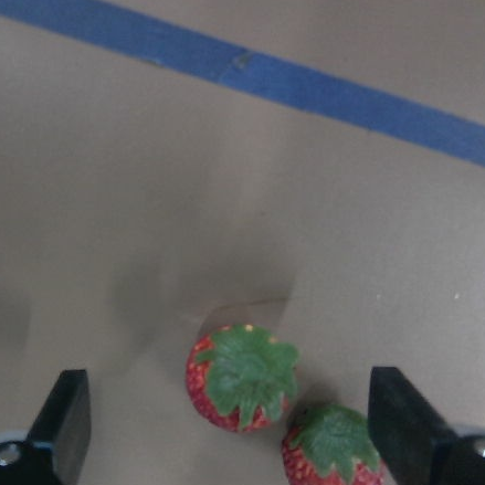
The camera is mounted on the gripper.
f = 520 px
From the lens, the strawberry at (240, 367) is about 13.7 cm away.
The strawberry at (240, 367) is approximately 3.0 cm in width.
